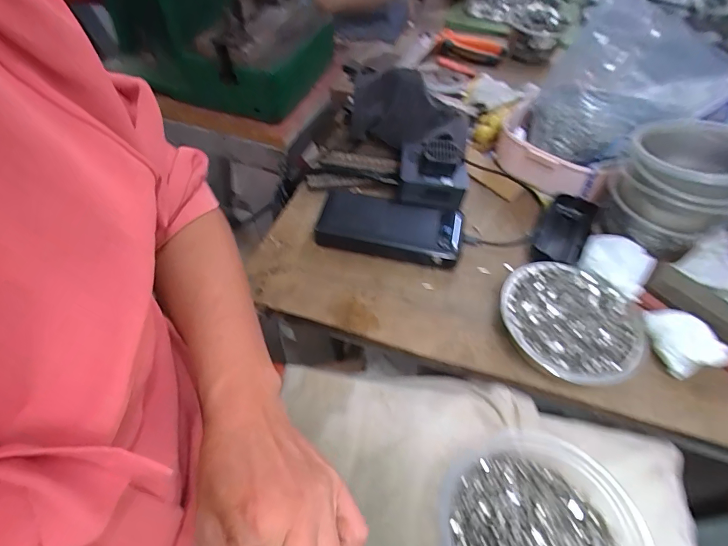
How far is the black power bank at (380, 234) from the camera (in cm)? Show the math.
Endpoints: (320, 216), (462, 241)
Physical span: about 15.8 cm
Apparent span = sqrt((462 - 320)^2 + (241 - 216)^2) = 144 px
Focal length: about 410 px
Distance = focal length * physical span / apparent span = 410 * 15.8 / 144 = 45.0 cm
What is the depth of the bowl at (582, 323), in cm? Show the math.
Endpoints: (502, 321), (644, 322)
Physical span: about 13.1 cm
Apparent span = sqrt((644 - 502)^2 + (322 - 321)^2) = 142 px
Distance = focal length * physical span / apparent span = 410 * 13.1 / 142 = 37.8 cm
